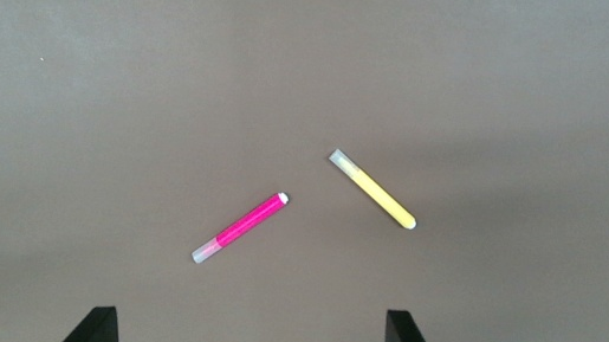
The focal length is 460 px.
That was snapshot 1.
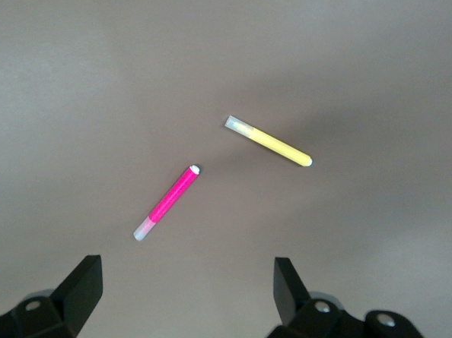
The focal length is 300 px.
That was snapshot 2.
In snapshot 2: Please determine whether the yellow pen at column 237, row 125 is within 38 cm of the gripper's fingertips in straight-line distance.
Yes
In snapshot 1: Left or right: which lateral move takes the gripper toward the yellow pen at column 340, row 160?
Right
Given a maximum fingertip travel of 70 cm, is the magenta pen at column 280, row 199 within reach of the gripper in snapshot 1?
Yes
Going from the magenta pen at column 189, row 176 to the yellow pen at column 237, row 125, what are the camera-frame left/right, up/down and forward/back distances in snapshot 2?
Right: 6.4 cm / up: 6.7 cm / back: 1.1 cm
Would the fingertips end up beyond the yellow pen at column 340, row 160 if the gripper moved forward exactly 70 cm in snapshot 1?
Yes
